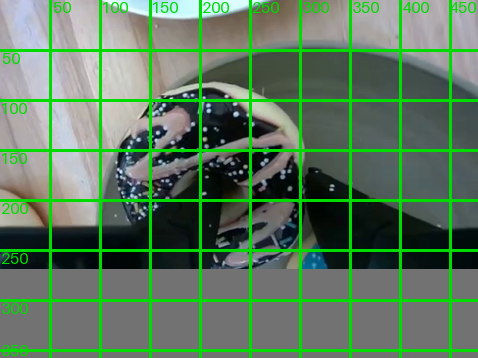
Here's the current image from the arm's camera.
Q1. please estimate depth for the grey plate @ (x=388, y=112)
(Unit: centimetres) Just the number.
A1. 10.0

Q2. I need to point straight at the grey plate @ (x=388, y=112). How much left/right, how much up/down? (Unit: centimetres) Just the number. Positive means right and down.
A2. +5.2, -2.9

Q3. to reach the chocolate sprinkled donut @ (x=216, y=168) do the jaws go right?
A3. No.

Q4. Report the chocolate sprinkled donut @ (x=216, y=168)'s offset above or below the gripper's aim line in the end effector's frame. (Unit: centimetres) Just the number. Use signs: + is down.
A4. -1.4

